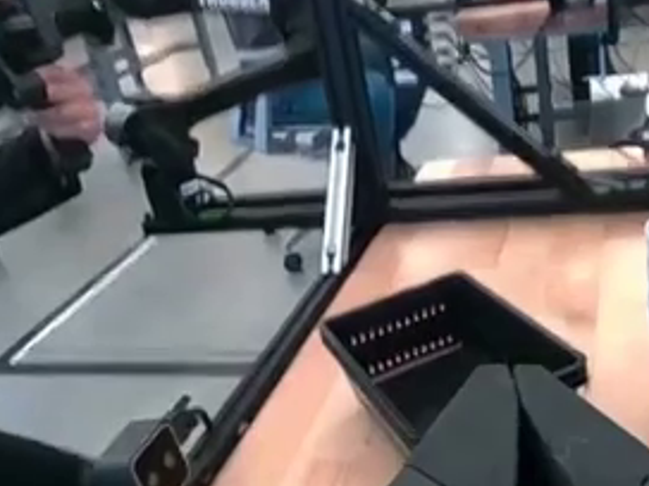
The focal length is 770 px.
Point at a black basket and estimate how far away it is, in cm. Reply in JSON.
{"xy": [413, 341], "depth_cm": 55.3}
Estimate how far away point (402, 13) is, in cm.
209.5
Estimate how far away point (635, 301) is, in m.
0.60
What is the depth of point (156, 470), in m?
0.45
